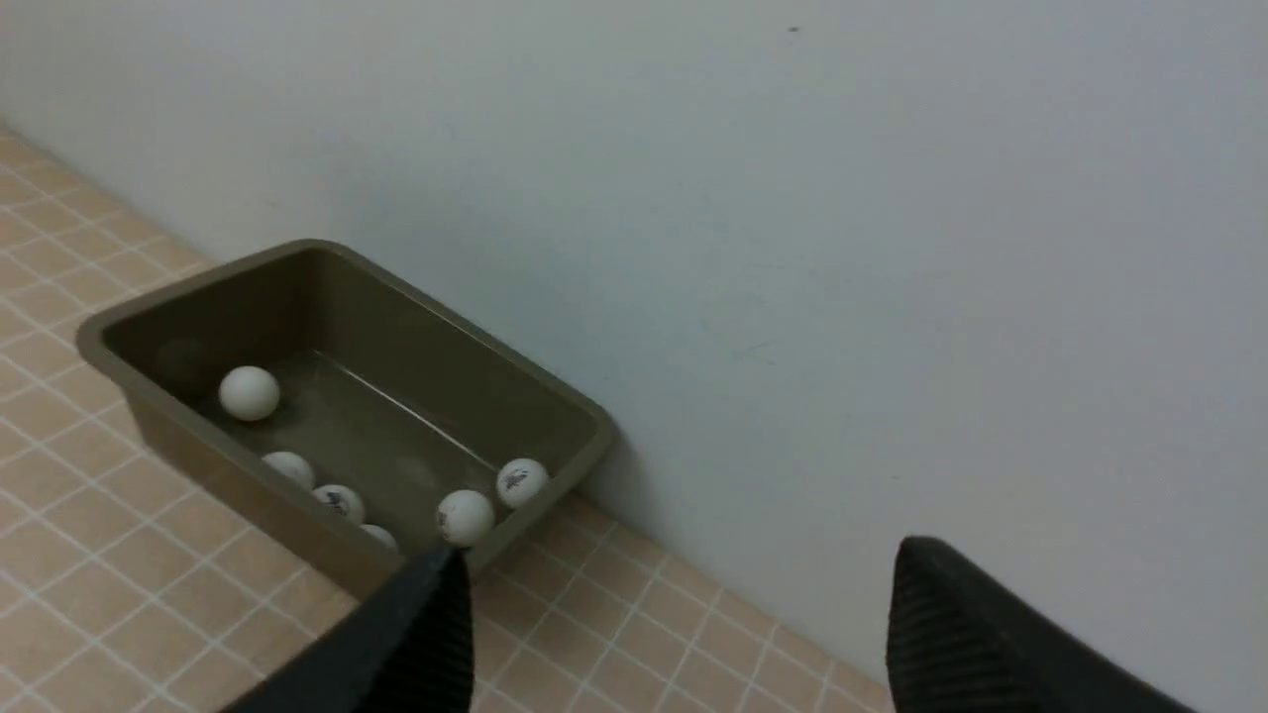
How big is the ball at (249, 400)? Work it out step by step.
Physical size ~ 3.9 cm
Edges: (249, 366), (249, 420)
Size in the image = 420 - 366 = 54 px
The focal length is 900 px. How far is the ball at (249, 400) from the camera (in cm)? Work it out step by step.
Depth = focal length * physical size / size in the image = 900 * 3.9 / 54 = 65.0 cm
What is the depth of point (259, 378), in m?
0.657
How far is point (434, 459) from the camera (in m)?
0.701
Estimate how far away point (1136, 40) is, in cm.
43.1
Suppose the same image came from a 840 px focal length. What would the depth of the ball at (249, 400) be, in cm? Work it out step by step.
Depth = focal length * physical size / size in the image = 840 * 3.9 / 54 = 60.7 cm
